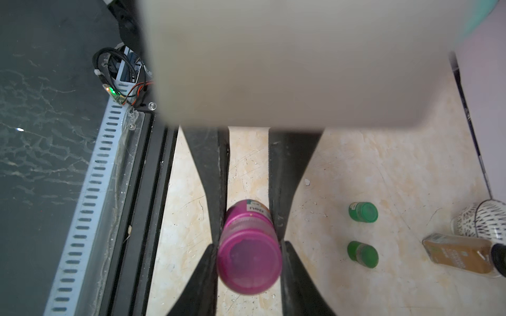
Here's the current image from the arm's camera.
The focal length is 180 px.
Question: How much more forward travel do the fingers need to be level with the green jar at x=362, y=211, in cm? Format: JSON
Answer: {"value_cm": 17.7}

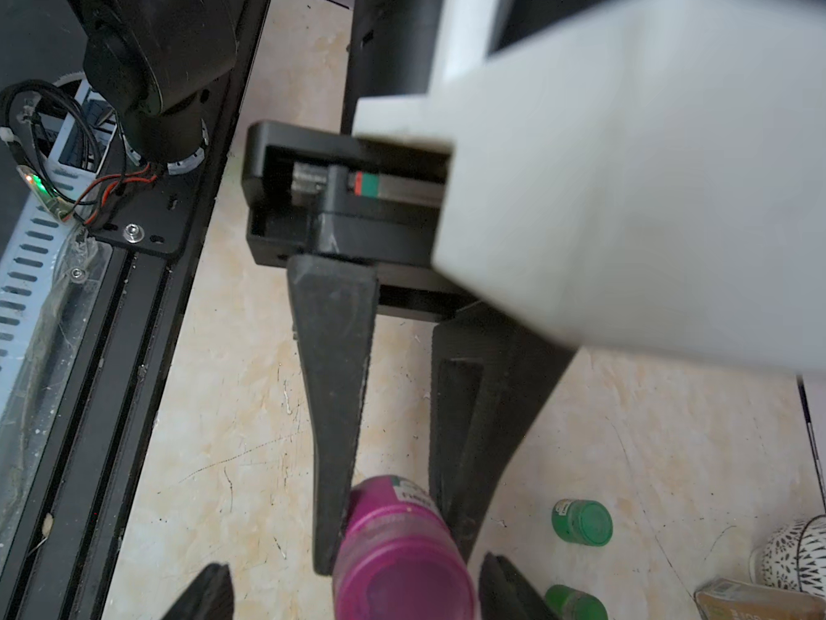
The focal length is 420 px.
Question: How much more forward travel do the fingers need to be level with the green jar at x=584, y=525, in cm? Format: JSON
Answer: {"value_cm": 18.2}

